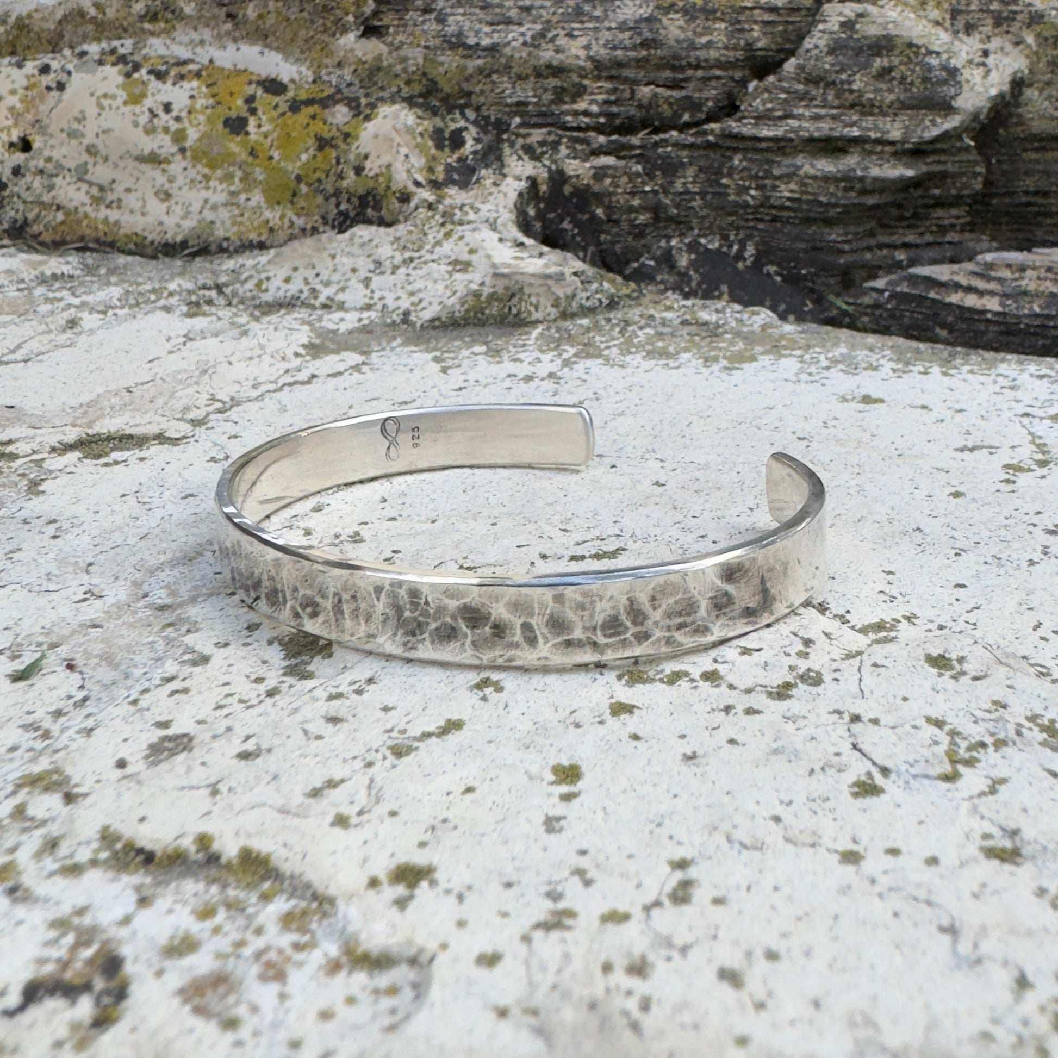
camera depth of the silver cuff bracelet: 16.7 cm.
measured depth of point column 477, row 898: 14.3 cm.
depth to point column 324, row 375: 24.6 cm.
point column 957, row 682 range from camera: 16.5 cm.
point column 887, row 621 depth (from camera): 17.5 cm.
